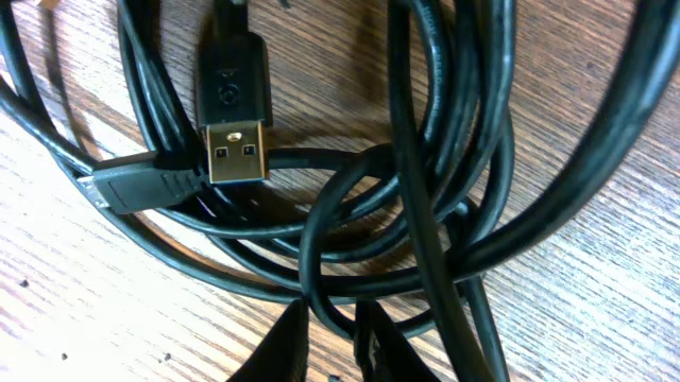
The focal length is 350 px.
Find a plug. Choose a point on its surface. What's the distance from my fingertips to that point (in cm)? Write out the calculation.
Where the fingertips would meet: pixel (335, 316), depth: about 9.5 cm
Plug: pixel (232, 68), depth: about 9.4 cm
Ahead = object depth - fingertip depth = 9.4 - 9.5 = -0.1 cm
Right of the fingertips: about -2.8 cm
Down from the fingertips: about -6.8 cm
Distance = sqrt(ahead^2 + right^2 + down^2) = sqrt((-0.1)^2 + (-2.8)^2 + (-6.8)^2) = 7.4 cm
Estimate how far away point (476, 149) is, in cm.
8.5
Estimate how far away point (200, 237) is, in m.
0.12
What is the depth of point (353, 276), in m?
0.11
